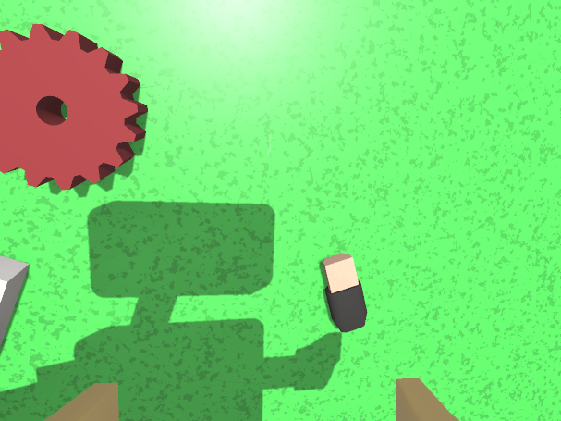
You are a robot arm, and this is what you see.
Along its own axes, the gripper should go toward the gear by 0.056 m left and 0.095 m up.
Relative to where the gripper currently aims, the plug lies 0.033 m right and 0.022 m up.
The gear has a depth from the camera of 0.126 m.
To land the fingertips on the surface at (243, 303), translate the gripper 0.012 m left, 0.017 m up and 0.055 m forward.
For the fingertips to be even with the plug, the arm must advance 0.053 m.
